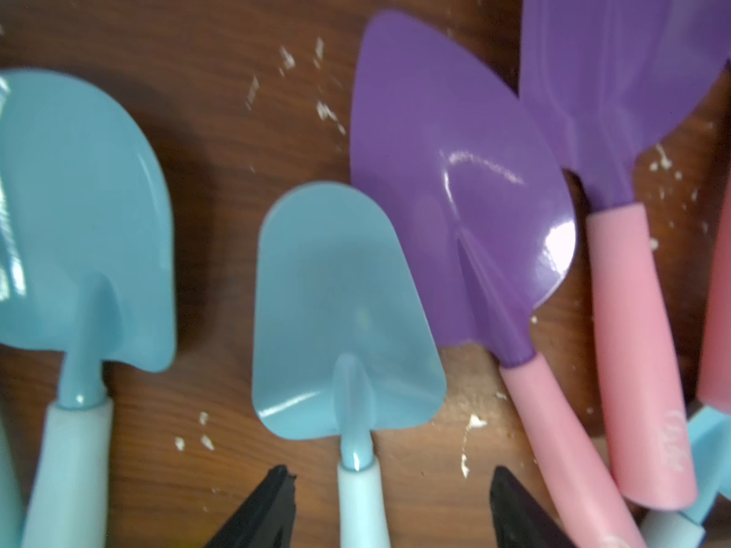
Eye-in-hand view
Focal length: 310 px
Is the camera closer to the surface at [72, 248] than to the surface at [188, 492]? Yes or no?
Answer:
yes
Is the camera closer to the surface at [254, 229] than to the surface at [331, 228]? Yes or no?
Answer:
no
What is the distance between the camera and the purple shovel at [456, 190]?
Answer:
about 105 mm
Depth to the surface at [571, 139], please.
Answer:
about 104 mm
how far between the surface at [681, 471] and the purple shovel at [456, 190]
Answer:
about 124 mm
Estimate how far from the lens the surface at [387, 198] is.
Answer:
about 109 mm
